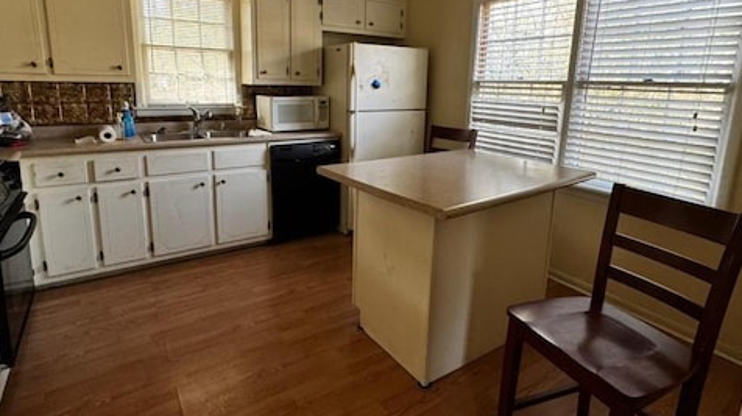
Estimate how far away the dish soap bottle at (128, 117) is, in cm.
302.1
